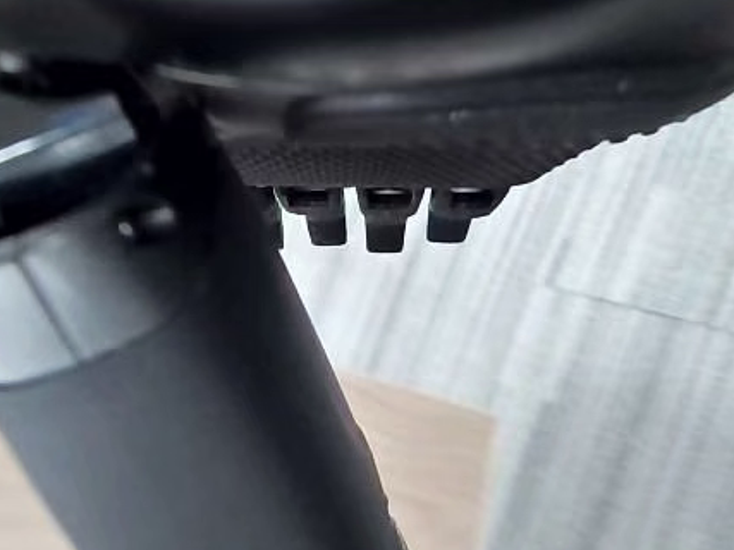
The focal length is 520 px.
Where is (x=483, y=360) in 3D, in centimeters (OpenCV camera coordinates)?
(15.8, 11.4, 69.9)

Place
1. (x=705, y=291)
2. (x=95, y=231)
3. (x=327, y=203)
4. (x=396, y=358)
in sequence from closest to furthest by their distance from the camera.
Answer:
1. (x=95, y=231)
2. (x=327, y=203)
3. (x=705, y=291)
4. (x=396, y=358)

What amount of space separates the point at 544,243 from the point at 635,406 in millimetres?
231

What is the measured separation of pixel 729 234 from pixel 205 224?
66.7cm

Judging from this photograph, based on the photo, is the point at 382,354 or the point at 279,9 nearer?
the point at 279,9

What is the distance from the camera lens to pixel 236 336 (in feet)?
0.19

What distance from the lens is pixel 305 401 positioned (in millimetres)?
65

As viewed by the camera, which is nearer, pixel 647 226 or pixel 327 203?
pixel 327 203

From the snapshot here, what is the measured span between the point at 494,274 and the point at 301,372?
0.69 meters

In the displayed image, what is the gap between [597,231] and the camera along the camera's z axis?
66.0cm

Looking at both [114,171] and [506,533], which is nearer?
[114,171]

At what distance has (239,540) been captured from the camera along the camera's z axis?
2.36 inches

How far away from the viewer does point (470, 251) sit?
2.481 ft

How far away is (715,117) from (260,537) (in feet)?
2.39

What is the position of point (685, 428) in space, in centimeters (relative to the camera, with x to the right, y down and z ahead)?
(33.6, 16.3, 54.7)

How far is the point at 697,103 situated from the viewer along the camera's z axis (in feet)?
0.21

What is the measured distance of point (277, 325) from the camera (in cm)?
6.3

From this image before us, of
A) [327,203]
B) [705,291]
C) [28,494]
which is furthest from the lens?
[705,291]

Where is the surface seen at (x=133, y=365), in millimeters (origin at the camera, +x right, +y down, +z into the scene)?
(-23, 9, 52)

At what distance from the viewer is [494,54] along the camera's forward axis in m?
0.06

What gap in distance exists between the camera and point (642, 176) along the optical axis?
2.124 feet

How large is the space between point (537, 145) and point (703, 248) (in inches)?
24.50
